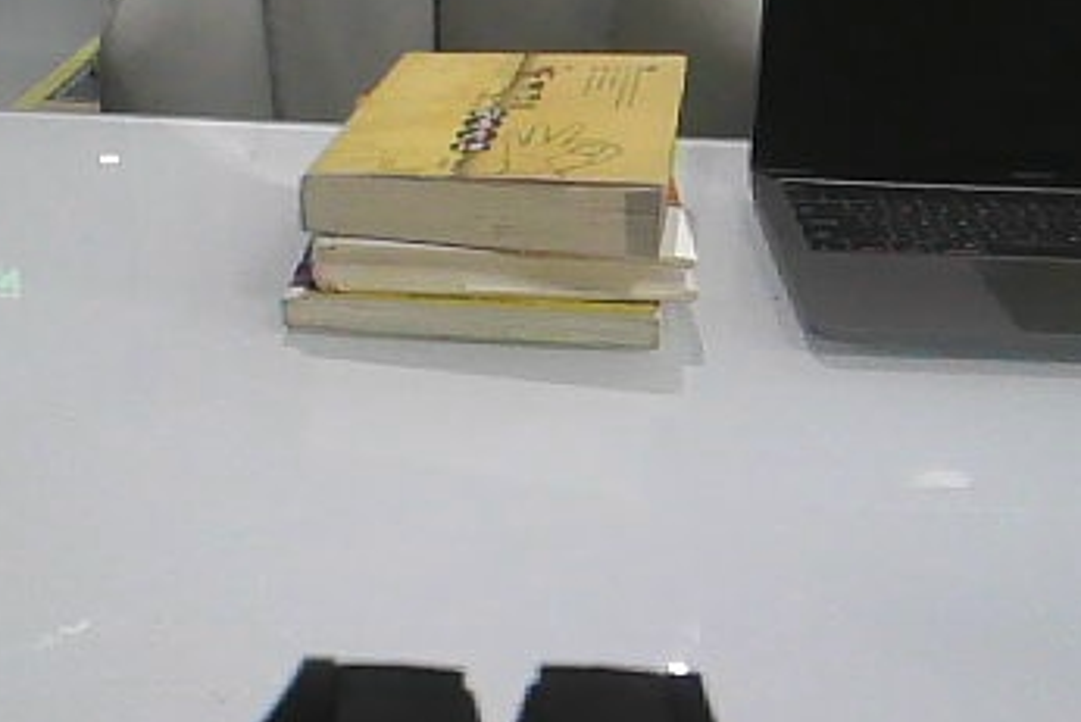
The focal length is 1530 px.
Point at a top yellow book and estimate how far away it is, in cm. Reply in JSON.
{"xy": [476, 148], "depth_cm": 64.1}
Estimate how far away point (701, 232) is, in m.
0.753
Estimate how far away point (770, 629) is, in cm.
44.4
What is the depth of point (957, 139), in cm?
80.3
